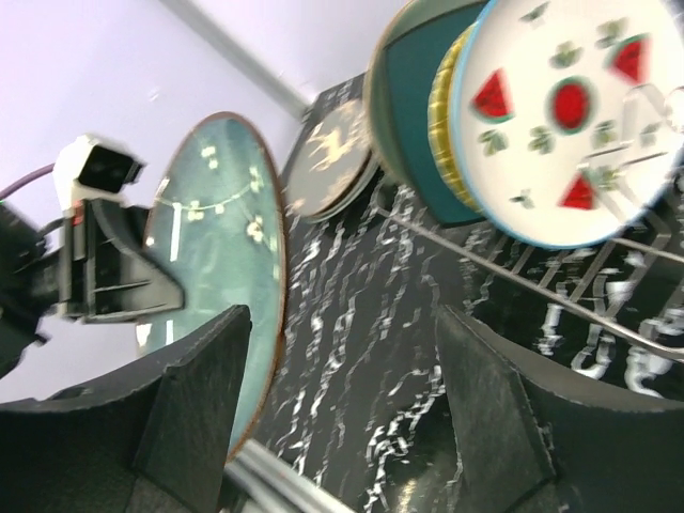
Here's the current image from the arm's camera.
the plate @ (566,80) observed depth - 31.0 cm
the plate @ (566,80) offset left or right - 16.8 cm to the right
